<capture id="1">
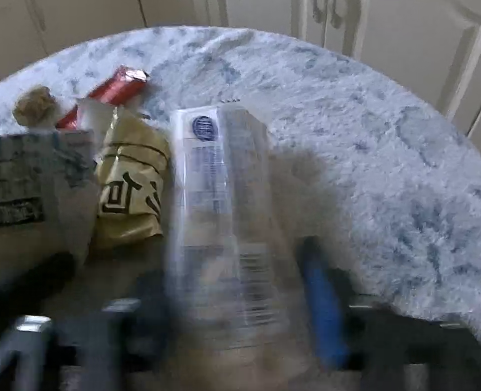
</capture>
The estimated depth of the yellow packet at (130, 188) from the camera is 0.124 m.
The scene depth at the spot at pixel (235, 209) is 0.108 m.
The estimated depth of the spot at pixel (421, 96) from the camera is 0.562 m.
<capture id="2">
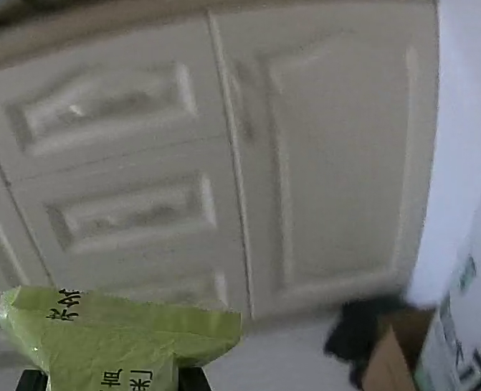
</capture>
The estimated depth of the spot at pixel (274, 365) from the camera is 0.959 m.
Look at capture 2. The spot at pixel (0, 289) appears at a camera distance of 0.811 m.
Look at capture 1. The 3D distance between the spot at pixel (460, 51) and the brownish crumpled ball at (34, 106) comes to 0.654 m.
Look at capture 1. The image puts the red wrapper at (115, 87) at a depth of 0.194 m.
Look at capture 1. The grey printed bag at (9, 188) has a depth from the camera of 0.093 m.
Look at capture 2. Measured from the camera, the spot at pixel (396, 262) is 0.973 m away.
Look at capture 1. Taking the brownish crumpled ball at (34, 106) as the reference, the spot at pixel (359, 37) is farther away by 0.387 m.
